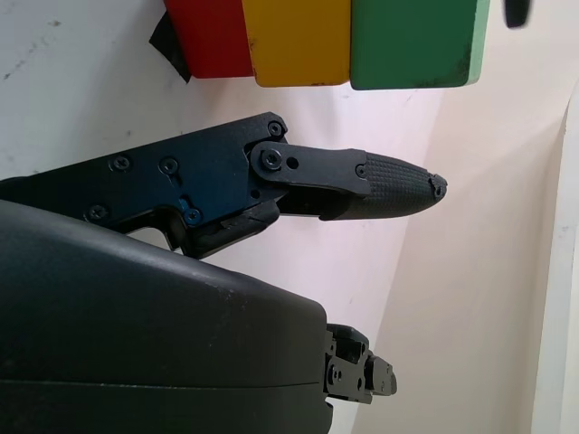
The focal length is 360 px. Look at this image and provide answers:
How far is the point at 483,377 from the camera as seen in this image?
345 mm

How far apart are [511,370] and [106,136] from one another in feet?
1.271

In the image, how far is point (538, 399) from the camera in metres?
0.256

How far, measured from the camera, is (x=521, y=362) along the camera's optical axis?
337 millimetres

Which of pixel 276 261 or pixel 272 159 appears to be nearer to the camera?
pixel 272 159

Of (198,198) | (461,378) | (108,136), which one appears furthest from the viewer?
(461,378)

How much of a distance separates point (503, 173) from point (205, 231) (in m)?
0.450

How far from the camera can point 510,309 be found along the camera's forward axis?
363 millimetres

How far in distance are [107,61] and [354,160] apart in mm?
95

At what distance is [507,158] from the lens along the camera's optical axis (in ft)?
1.442

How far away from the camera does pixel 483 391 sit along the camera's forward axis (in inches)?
13.34

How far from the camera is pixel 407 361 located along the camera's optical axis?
14.84 inches

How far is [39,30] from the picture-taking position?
0.349ft

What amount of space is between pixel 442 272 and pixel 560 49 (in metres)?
0.365

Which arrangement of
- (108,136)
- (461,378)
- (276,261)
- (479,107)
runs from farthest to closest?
(479,107) > (461,378) > (276,261) > (108,136)

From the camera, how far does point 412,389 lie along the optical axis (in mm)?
364

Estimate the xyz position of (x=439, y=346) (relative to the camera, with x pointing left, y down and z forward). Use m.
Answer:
(-0.149, 0.135, 0.372)

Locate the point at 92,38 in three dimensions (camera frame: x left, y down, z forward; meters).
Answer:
(0.069, -0.061, 0.119)

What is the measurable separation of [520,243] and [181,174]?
0.415 meters

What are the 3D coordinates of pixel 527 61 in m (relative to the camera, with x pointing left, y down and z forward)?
(-0.323, -0.219, 0.493)

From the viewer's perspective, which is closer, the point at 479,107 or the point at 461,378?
the point at 461,378

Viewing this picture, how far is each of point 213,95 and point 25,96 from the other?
7.8 centimetres

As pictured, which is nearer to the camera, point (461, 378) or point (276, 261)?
point (276, 261)
